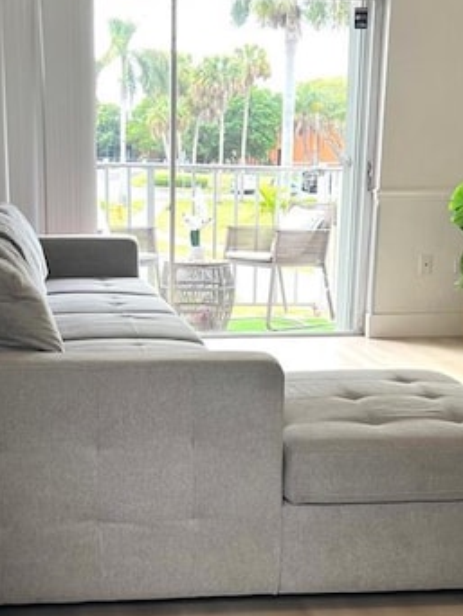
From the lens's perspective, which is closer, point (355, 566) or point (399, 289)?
point (355, 566)

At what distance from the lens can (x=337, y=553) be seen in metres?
2.63

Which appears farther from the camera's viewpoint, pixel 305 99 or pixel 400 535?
pixel 305 99

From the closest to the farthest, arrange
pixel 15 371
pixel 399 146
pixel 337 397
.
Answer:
pixel 15 371, pixel 337 397, pixel 399 146

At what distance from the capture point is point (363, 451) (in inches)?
102

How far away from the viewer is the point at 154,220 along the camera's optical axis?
6.69m

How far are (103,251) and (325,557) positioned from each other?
9.71 feet

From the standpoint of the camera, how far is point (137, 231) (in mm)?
6634

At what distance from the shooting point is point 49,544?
2.47 meters

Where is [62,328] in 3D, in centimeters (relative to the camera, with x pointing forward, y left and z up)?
(357, 56, -7)

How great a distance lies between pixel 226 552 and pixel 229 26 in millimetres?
4947

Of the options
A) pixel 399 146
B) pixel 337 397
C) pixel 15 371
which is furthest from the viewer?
pixel 399 146

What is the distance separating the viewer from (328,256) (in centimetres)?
719

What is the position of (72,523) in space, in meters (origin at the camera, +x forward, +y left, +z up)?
(2.48, 0.37, -0.50)

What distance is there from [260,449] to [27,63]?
12.8 feet

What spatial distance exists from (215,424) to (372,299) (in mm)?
3937

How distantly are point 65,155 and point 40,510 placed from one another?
377 centimetres

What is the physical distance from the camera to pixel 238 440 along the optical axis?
2.53 metres

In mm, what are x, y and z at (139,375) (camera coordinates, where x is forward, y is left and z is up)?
(2457, 209, -155)

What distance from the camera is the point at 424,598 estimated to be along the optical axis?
2.72 meters

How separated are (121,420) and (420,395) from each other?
1011mm

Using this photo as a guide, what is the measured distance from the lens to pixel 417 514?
2.65 metres

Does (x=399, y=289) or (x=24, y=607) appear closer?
(x=24, y=607)
